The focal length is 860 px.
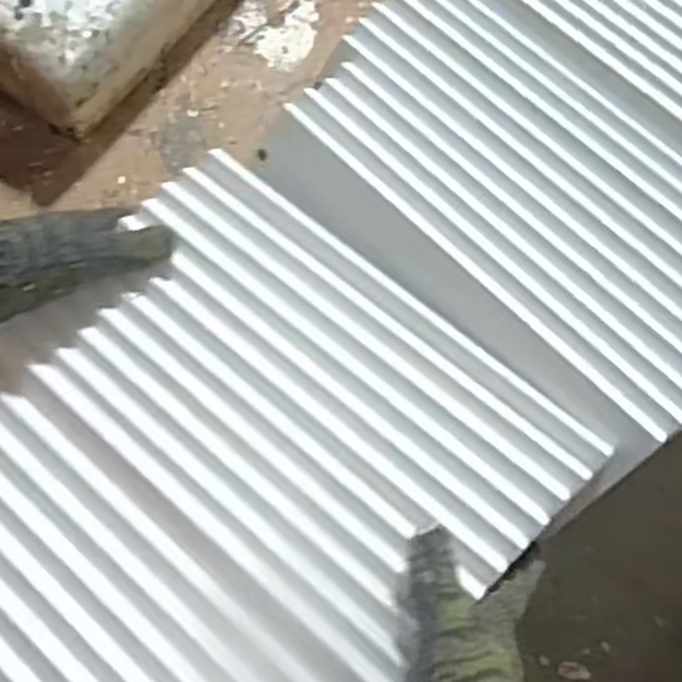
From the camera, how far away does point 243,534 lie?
1.596ft

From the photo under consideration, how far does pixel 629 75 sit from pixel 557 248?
0.134 m

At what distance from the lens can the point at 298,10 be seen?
706 millimetres

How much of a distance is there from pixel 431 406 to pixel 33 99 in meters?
0.359

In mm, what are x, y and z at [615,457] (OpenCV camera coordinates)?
(148, 62, 508)

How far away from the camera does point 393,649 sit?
1.499 ft

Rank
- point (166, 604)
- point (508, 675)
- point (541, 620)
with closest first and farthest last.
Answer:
point (508, 675) < point (166, 604) < point (541, 620)

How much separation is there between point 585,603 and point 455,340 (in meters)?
0.994

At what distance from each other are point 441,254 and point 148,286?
7.09 inches

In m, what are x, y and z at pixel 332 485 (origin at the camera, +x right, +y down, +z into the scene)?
(-0.006, 0.080, 0.494)

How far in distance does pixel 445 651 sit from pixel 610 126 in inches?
13.50

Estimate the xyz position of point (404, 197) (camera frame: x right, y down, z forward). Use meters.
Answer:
(0.039, -0.091, 0.548)

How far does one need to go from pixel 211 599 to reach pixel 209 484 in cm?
6.1

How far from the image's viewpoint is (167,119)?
0.661 metres

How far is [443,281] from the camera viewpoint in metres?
0.542

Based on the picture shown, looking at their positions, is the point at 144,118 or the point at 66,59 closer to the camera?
the point at 66,59

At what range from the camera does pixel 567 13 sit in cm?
59.6

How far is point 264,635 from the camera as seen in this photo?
18.61 inches

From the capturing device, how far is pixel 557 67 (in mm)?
588

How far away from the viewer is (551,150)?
1.868 feet

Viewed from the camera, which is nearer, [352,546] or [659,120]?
[352,546]

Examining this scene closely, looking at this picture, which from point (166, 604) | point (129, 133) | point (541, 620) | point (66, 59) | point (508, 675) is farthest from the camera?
point (541, 620)

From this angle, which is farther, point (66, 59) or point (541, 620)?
point (541, 620)
